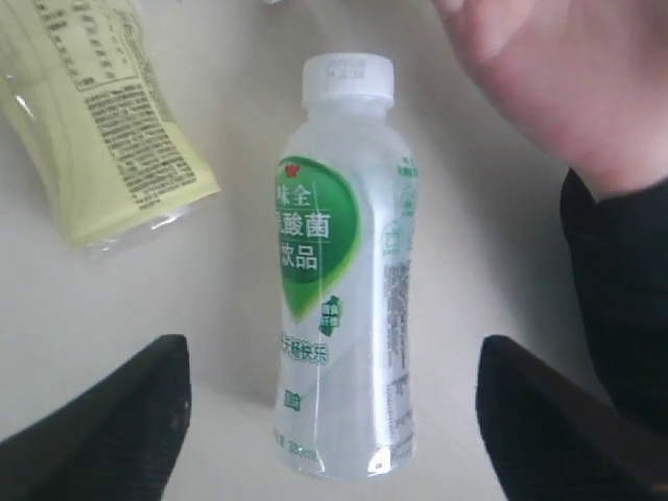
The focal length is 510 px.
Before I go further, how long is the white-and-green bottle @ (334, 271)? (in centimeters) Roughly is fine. ~17 centimeters
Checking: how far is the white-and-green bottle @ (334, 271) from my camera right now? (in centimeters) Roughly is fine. ~20 centimeters
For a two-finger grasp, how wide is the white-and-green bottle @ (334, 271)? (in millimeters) ~55 millimeters
